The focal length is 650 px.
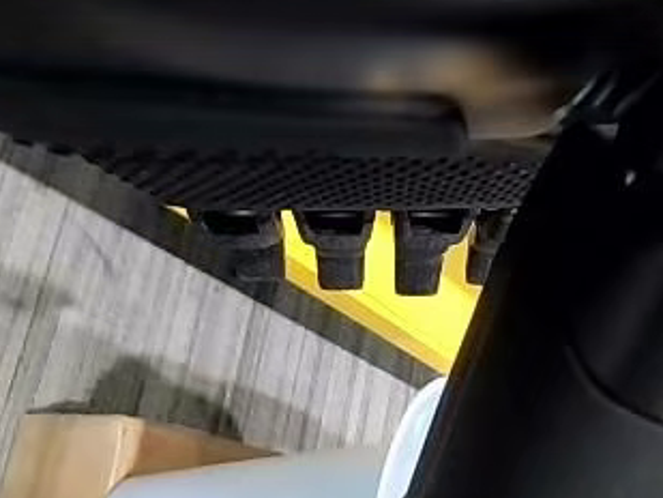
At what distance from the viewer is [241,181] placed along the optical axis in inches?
3.77

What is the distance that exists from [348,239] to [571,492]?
82 millimetres

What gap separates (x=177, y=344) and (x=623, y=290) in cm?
68.4

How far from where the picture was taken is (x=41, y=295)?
2.042 feet

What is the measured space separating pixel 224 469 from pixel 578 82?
358mm

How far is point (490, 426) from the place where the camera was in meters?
0.073

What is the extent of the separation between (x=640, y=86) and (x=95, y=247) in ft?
2.164

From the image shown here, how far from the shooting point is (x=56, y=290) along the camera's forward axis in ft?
2.076

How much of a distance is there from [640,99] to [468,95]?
16 mm

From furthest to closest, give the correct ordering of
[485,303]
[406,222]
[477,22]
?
[406,222] → [485,303] → [477,22]

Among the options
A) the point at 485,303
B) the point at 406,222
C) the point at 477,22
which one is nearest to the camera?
the point at 477,22

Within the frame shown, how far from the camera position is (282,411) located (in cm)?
79.2

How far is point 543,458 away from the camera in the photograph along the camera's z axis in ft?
0.221

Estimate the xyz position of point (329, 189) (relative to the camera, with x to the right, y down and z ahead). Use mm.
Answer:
(0, -8, 97)

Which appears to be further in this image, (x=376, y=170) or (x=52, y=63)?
(x=376, y=170)

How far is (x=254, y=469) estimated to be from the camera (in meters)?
0.349

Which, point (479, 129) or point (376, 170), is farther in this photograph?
point (376, 170)

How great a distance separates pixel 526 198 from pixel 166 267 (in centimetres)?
67.2

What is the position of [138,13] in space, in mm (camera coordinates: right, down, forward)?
(-15, -18, 55)

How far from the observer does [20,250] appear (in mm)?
618

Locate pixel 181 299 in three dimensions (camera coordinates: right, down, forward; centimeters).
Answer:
(-16.2, 5.7, 72.2)

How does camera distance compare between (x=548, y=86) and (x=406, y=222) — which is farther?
(x=406, y=222)

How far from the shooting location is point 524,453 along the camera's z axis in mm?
69
